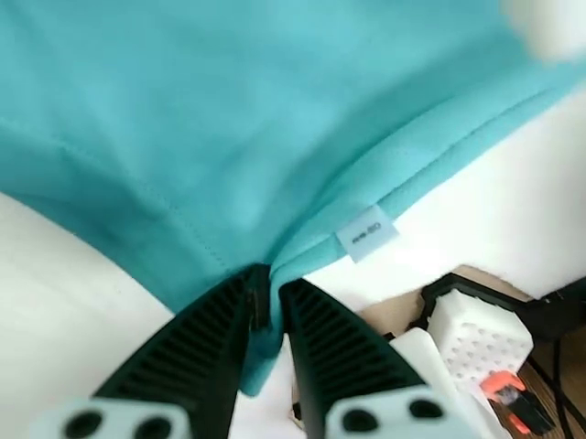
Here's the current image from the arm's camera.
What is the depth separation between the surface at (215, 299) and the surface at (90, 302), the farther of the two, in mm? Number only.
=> 51
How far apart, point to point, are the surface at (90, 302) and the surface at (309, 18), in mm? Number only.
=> 132
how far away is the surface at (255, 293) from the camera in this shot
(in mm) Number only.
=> 118
